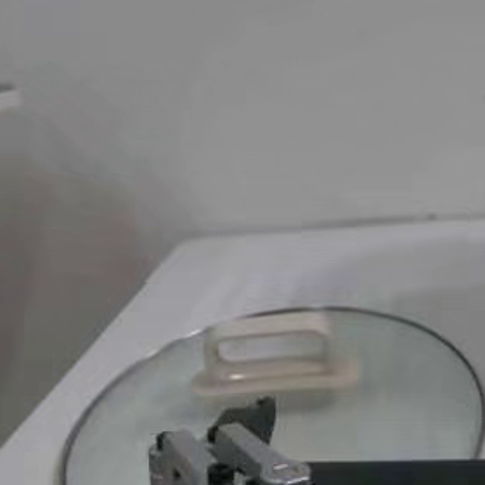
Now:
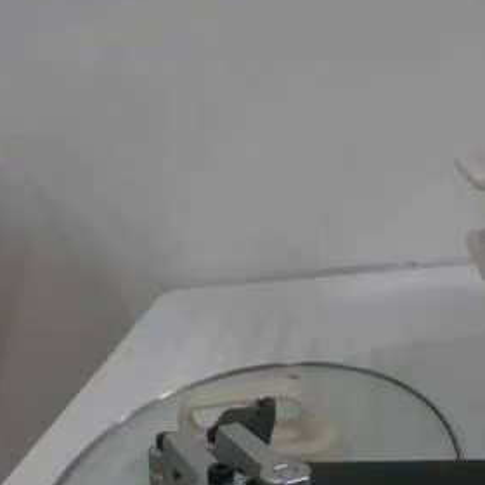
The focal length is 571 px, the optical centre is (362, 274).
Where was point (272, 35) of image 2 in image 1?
out of view
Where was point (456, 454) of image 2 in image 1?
[478, 393]
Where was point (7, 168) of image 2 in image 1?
[30, 114]
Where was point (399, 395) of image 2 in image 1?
[421, 338]
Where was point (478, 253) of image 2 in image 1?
out of view
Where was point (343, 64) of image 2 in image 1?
[368, 8]
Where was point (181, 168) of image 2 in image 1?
[202, 115]
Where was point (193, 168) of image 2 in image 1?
[214, 115]
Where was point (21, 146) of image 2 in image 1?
[43, 91]
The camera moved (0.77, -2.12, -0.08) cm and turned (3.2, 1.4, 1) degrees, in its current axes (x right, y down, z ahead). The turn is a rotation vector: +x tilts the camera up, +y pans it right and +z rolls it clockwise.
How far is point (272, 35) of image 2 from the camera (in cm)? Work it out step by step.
Same point in image 1: out of view, so can't triangulate
Estimated depth ≈ 64.4 cm
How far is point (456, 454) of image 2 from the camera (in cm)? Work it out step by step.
Same point in image 1: (478, 393)
Lens distortion: small
Without the rotation = (478, 393) rotated by (-3.2, -1.4, -1) degrees = (467, 424)
Shift in y = 424 − 454 = -30 px
Pixels from centre = 424 − 274 = 150 px
Depth = (focal length × move down − pixels from centre × move ahead) ÷ shift = (571 × (-2.12) − 150 × (-0.08)) ÷ (-30) = (-1210.52 − (-12)) ÷ (-30) = -1198.52 ÷ (-30) = 40.0 cm
